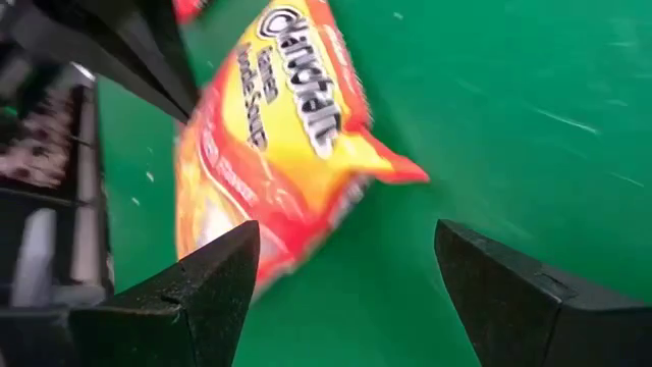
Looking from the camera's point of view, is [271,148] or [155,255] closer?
[271,148]

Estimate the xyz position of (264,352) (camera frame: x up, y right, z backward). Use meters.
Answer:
(-0.077, -0.027, -0.150)

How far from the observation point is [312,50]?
0.138 m

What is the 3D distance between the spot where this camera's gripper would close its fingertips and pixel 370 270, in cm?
2.8

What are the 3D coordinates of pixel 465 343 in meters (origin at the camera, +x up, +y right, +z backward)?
(-0.052, 0.045, -0.107)

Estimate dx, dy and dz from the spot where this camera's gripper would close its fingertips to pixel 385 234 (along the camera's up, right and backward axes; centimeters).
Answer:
(-0.2, 1.3, -2.2)

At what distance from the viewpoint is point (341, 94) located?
12.5cm

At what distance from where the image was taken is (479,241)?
0.088 metres

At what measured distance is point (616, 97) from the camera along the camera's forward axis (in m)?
0.100

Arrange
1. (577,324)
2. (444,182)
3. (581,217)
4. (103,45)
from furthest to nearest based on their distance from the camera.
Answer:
1. (103,45)
2. (444,182)
3. (581,217)
4. (577,324)

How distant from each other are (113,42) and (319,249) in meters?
0.143

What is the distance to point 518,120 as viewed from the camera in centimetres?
11.4

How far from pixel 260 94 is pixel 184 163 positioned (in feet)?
0.167

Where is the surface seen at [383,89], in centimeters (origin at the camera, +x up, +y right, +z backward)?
(4.2, 2.6, -14.9)

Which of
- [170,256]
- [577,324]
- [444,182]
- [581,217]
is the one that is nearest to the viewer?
[577,324]

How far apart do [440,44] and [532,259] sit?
97mm

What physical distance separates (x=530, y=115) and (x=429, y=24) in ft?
0.197

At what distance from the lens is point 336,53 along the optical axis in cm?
13.7

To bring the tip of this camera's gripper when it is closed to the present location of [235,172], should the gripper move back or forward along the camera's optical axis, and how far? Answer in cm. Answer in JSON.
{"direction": "forward", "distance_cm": 2.5}

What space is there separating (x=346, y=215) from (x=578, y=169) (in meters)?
0.082

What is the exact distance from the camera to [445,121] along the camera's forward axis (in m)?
0.129

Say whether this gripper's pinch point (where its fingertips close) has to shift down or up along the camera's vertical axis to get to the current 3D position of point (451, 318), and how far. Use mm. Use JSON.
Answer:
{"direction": "down", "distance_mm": 27}

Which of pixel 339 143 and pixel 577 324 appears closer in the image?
pixel 577 324

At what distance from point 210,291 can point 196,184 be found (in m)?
0.087

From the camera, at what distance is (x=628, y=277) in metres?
0.089

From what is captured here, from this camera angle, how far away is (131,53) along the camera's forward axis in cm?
16.6

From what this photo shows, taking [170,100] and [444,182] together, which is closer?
[444,182]
